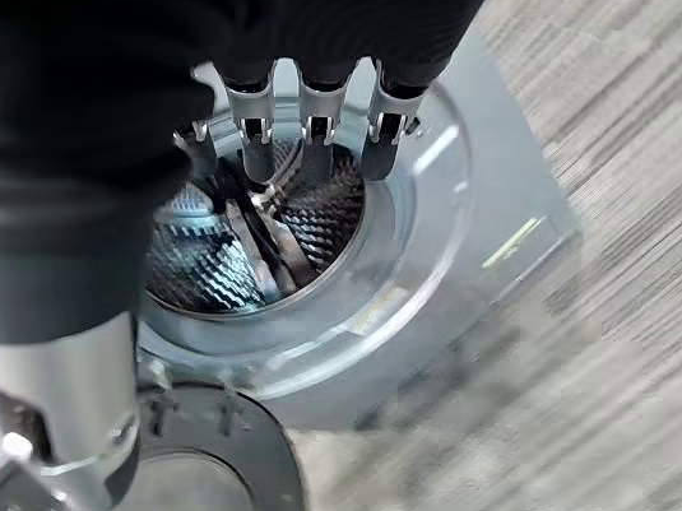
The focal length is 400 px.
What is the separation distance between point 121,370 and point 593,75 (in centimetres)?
89.7

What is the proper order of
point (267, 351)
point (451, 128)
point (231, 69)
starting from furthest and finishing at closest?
point (267, 351)
point (451, 128)
point (231, 69)

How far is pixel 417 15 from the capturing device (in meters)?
0.076

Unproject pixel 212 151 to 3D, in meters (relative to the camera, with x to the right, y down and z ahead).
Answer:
(-0.059, -0.048, 0.180)

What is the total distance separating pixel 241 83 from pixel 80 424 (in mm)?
108

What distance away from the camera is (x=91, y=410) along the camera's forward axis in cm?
6.7

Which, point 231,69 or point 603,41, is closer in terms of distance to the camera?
point 231,69

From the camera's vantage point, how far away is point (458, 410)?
71.4 cm

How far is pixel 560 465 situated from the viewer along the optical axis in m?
0.612

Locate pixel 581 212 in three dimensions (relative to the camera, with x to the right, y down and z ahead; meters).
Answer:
(0.383, -0.070, 0.696)

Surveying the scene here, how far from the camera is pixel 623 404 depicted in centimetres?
59.3

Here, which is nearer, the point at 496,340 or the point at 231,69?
the point at 231,69

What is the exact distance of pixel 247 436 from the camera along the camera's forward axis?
18.20 inches

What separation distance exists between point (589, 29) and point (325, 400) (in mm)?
818

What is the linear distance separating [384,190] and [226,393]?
30.4 cm

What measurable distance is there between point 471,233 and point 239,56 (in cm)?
50.9

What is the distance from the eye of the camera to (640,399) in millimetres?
585

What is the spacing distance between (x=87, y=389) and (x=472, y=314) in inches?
27.49

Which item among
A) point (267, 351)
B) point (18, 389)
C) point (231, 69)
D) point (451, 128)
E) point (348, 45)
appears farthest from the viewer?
point (267, 351)

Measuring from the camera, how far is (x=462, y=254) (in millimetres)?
568

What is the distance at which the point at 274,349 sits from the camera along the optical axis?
1.754ft

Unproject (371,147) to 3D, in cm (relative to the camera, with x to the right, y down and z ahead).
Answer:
(1.1, -4.2, 15.9)

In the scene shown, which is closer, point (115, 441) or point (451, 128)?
point (115, 441)
